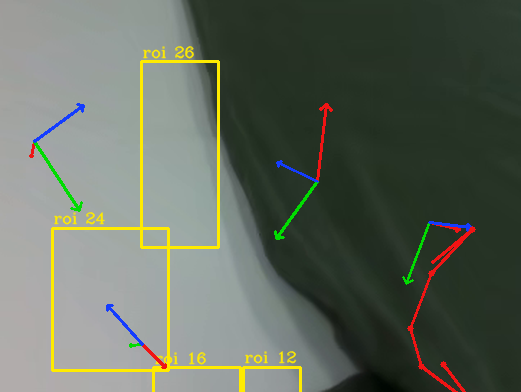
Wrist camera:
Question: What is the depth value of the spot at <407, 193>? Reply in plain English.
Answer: The spot at <407, 193> sits about 37.9 centimeters away.

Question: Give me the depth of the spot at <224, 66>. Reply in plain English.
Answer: It's roughly 41.6 centimeters from the lens.

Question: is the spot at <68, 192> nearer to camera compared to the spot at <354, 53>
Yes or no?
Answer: Yes

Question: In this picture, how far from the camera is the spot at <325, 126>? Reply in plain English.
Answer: About 40.3 centimeters.

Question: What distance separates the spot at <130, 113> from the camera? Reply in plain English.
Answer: That's 35.8 centimeters.

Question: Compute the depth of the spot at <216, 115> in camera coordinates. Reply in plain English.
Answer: Roughly 38.0 centimeters from the viewpoint.

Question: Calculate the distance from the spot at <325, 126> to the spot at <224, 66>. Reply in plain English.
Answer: About 5.7 centimeters, straight-line.

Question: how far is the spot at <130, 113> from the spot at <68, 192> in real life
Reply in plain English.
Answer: 6.3 centimeters

